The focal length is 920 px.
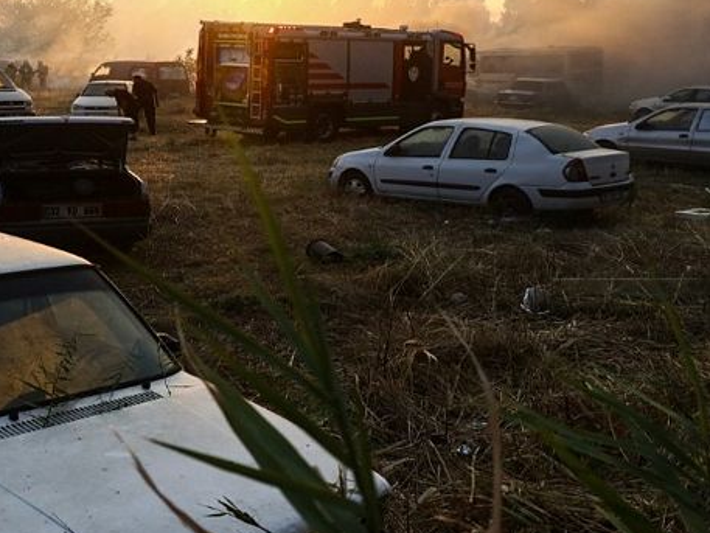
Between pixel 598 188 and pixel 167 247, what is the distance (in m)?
5.20

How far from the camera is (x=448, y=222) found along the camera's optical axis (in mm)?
11237

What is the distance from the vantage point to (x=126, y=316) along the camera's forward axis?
387 cm

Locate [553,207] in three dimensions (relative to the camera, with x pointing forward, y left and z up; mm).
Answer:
(11175, -2356, 707)

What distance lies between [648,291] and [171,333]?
3.63 meters

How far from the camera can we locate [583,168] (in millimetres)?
11178

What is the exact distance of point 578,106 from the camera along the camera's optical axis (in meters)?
36.9

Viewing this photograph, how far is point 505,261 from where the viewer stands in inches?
348

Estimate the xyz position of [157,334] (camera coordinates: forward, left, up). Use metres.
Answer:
(3.90, 0.84, -0.29)

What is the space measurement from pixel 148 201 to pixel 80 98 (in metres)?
16.6

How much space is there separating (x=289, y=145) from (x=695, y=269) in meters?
13.3

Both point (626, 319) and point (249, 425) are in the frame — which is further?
point (626, 319)

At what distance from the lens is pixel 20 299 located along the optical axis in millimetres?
3566

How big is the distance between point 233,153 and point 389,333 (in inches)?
170

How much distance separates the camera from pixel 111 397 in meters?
3.44

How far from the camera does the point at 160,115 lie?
1134 inches

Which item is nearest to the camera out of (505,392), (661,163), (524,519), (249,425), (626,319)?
(249,425)

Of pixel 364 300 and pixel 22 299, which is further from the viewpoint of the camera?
pixel 364 300

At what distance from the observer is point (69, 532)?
253 cm

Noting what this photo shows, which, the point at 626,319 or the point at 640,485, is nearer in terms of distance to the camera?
the point at 640,485

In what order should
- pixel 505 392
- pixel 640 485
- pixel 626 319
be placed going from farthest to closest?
pixel 626 319
pixel 505 392
pixel 640 485

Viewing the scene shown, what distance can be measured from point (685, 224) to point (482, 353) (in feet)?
19.7

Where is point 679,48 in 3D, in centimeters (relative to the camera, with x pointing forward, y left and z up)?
(4177, -1433, 965)
